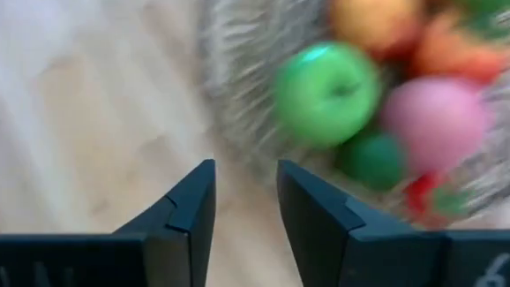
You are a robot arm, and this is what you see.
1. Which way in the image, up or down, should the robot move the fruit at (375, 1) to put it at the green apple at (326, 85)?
down
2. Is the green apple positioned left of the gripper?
no
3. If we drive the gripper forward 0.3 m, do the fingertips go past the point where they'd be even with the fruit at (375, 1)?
yes
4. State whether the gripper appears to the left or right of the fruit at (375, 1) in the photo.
left
